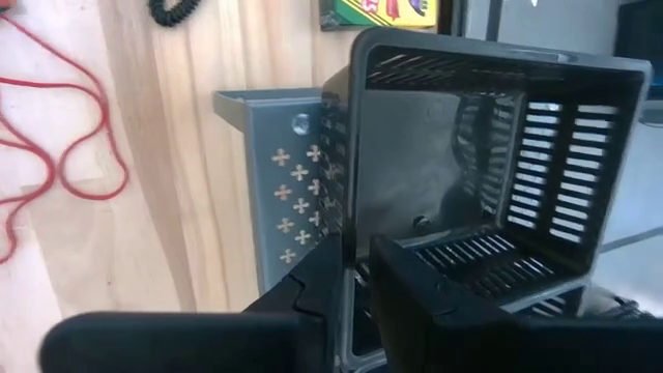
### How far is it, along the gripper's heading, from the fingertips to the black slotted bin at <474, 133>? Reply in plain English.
The forward offset of the black slotted bin at <474, 133> from the gripper's fingertips along the tool axis is 3.9 in.

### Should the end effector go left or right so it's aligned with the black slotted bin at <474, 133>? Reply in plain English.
Aligning the TCP with the black slotted bin at <474, 133> requires a shift to the right.

